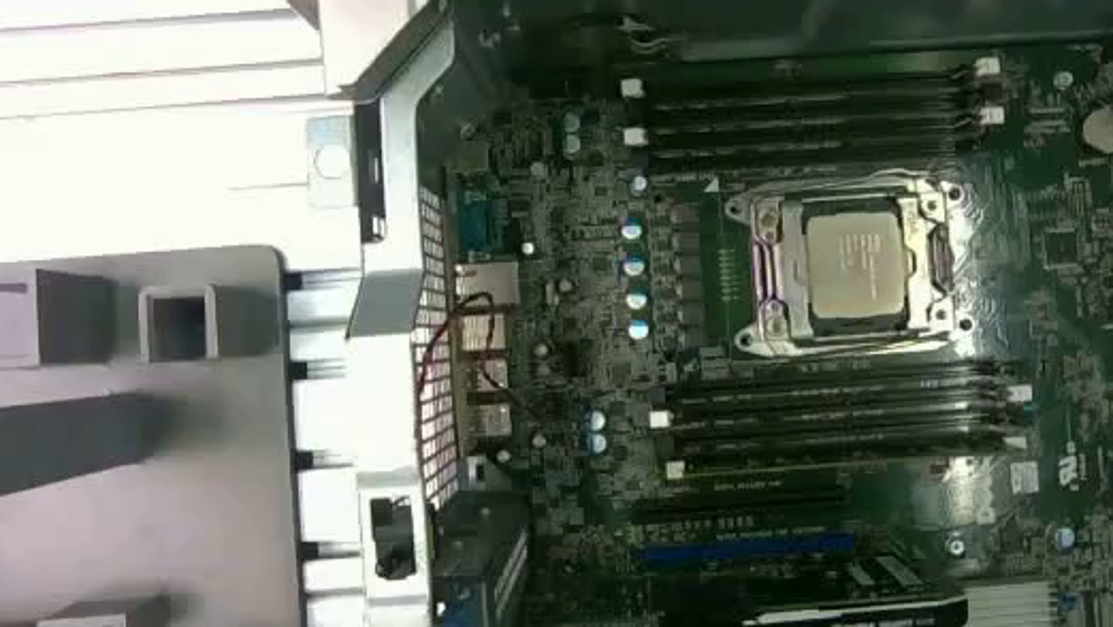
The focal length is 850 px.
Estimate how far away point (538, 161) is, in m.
0.36
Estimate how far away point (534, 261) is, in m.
0.36
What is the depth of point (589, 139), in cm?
35.9
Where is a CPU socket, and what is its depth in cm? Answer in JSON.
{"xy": [853, 259], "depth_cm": 35.3}
